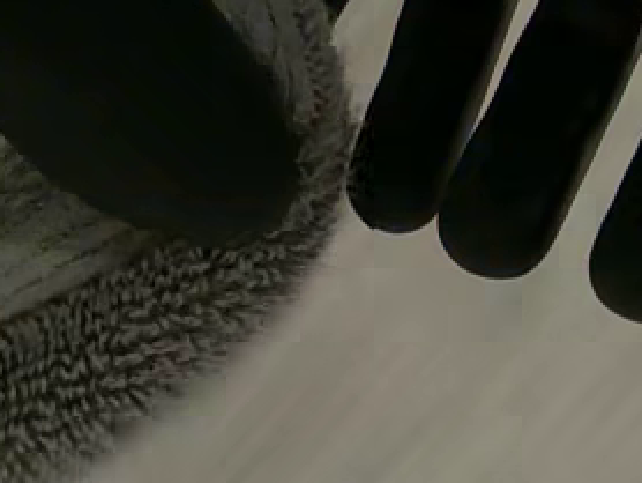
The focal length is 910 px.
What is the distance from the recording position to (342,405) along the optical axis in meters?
0.552

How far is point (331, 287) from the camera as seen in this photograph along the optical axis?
0.570 metres

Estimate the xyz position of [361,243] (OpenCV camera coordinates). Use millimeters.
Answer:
(26, 2, 570)

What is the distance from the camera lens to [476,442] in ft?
1.719

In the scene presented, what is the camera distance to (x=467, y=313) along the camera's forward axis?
0.541 m

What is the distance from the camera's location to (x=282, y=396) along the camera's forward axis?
0.564 meters

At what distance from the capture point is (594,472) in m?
0.502

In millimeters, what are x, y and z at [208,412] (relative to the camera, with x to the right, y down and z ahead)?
(-71, 109, 576)

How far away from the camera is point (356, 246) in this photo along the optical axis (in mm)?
571

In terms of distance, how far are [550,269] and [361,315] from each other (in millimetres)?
118

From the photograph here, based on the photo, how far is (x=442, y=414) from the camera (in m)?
0.533

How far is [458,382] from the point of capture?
1.753 ft

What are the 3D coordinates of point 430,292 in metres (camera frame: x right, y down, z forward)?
(0.067, 0.031, 0.550)
